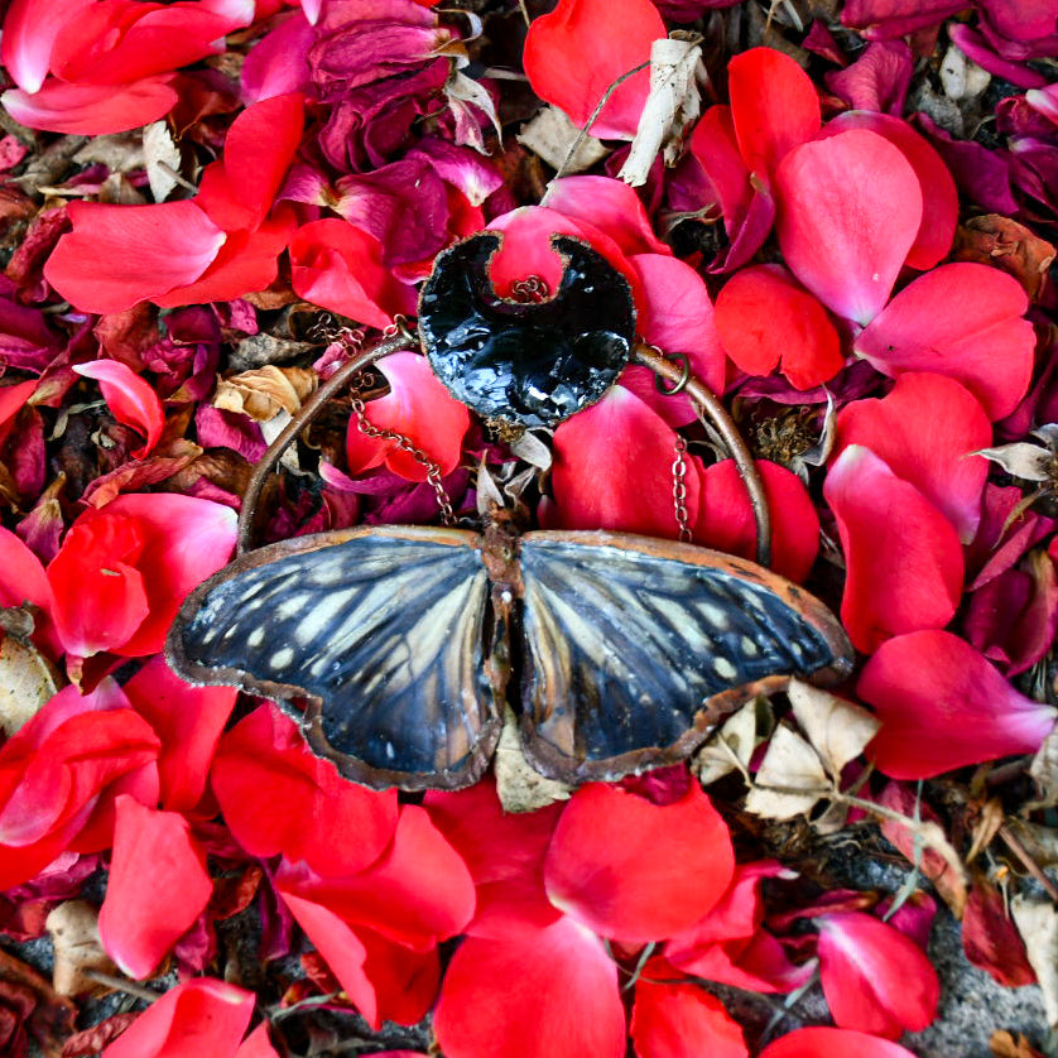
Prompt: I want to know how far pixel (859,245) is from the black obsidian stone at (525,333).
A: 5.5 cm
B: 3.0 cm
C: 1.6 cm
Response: A

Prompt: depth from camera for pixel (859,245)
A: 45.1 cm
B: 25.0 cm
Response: B

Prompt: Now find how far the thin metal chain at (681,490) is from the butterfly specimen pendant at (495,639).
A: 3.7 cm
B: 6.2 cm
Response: A

